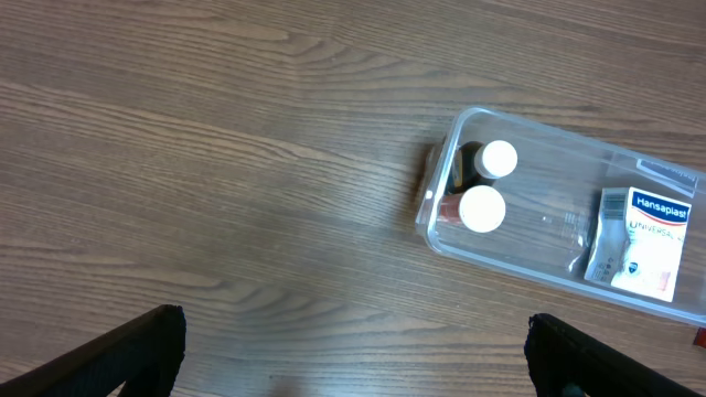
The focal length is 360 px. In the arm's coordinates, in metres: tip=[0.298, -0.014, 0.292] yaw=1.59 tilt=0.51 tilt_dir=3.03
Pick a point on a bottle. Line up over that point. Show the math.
Bottle: at (471, 208)
Where the gripper would land: (332, 244)
Offset right in the picture ≈ 0.101 m
Offset up in the picture ≈ 0.036 m
Picture right, in the arm's axes = (cos(yaw), sin(yaw)) = (cos(1.59), sin(1.59)) = (-0.019, 1.000)
Picture up, in the arm's axes = (-sin(yaw), cos(yaw)) = (-1.000, -0.019)
Move = offset right * picture right + offset up * picture up = 0.101 * (-0.019, 1.000) + 0.036 * (-1.000, -0.019) = (-0.038, 0.100) m
Goal = tip + move = (0.298, -0.014) + (-0.038, 0.100) = (0.260, 0.086) m
Distance to move = sqrt((-0.038)^2 + 0.100^2) = 0.107 m
Lined up before moving (within 0.02 m)? 0.107 >= 0.02, so no
